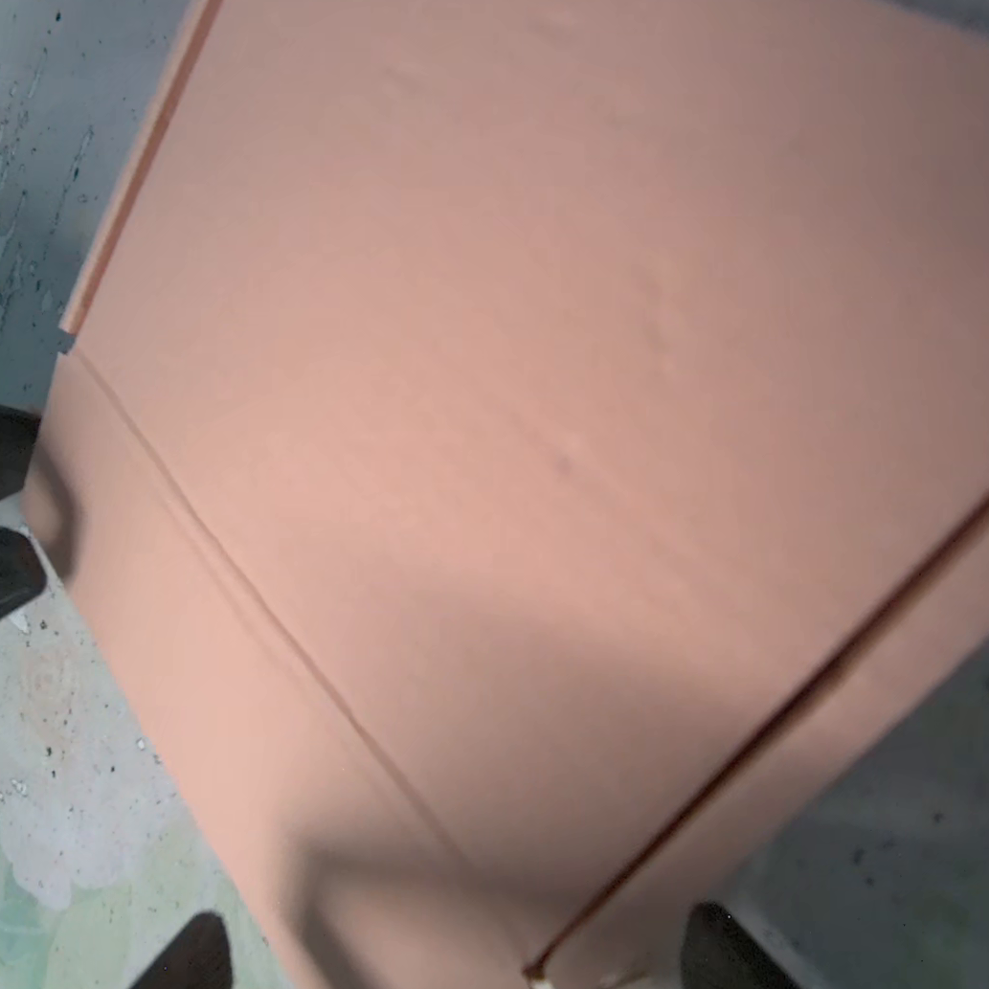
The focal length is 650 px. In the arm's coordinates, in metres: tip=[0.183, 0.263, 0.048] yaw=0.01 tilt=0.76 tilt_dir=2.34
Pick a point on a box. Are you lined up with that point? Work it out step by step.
Box: at (645, 332)
Where the gripper would land, going straight down: (440, 943)
Gap right in the image ≈ 0.033 m
Gap up in the image ≈ 0.076 m
Image right, in the arm's axes = (cos(yaw), sin(yaw)) = (cos(0.01), sin(0.01)) = (1.000, 0.010)
Image up, in the arm's axes = (-sin(yaw), cos(yaw)) = (-0.010, 1.000)
Move = gap right × image right + gap up × image up = 0.033 × (1.000, 0.010) + 0.076 × (-0.010, 1.000) = (0.032, 0.076) m
New position = tip + move = (0.183, 0.263) + (0.032, 0.076) = (0.215, 0.339) m
Length of the move = √(0.032² + 0.076²) = 0.082 m
Lined up (within 0.02 m)? 0.082 ≥ 0.02, so no
